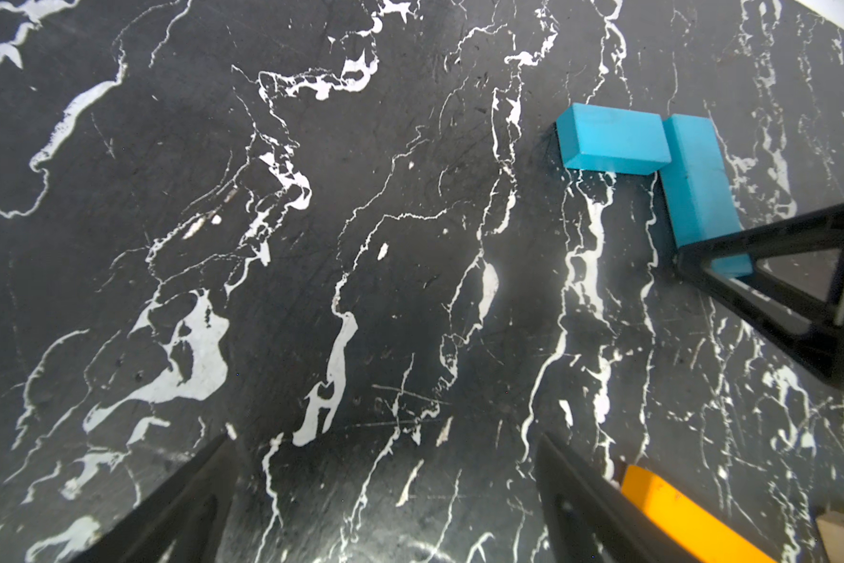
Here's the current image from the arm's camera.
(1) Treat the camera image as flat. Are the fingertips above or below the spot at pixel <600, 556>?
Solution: Above
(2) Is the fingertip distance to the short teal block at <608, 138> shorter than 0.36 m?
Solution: Yes
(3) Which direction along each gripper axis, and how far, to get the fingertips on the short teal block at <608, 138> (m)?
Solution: Right by 0.121 m / up by 0.068 m / forward by 0.125 m
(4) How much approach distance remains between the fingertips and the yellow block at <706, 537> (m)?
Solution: 0.009 m
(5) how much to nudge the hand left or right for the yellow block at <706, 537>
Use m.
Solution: Right by 0.133 m
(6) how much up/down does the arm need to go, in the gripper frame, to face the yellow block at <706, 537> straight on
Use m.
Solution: Down by 0.066 m
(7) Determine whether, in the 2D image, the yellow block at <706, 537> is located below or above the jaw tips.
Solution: Below
